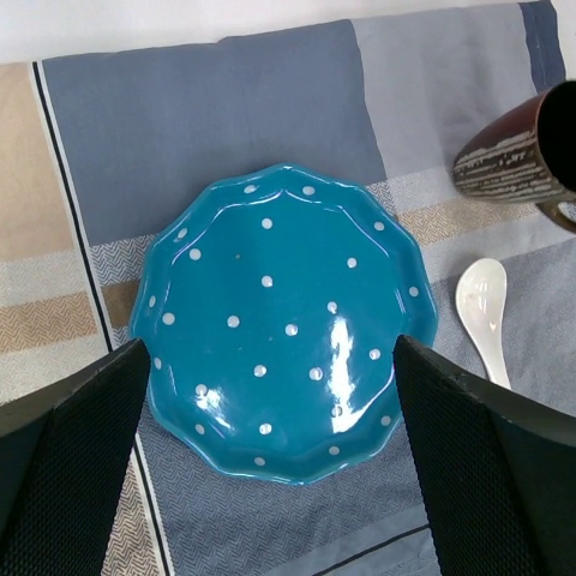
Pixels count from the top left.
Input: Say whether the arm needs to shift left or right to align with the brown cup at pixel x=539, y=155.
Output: Right!
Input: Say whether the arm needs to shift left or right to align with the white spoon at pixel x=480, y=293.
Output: Right!
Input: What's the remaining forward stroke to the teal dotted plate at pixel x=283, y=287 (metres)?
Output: Still 0.115 m.
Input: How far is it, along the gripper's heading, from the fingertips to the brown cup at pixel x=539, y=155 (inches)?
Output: That'd be 5.7 in.
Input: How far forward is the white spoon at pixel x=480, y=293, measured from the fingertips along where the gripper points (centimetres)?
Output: Close to 13.6 cm.
